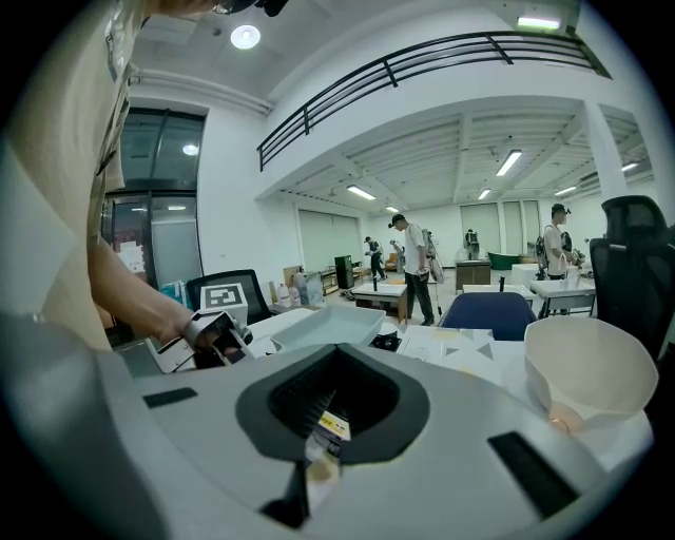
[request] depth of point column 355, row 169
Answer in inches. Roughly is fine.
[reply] 109in
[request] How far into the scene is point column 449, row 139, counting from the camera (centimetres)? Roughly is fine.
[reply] 187cm
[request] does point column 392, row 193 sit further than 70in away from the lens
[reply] yes
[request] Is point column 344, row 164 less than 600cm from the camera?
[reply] yes
